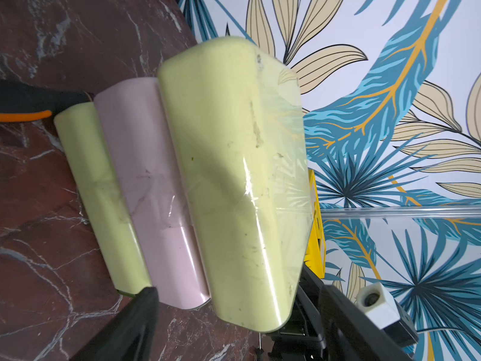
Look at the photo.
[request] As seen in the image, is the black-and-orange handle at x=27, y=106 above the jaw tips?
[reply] Yes.
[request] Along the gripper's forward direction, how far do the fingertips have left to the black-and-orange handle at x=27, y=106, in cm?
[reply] Roughly 12.7 cm ahead of the tips.
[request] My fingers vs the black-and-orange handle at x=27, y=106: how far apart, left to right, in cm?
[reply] For the black-and-orange handle at x=27, y=106: 18.9 cm left.
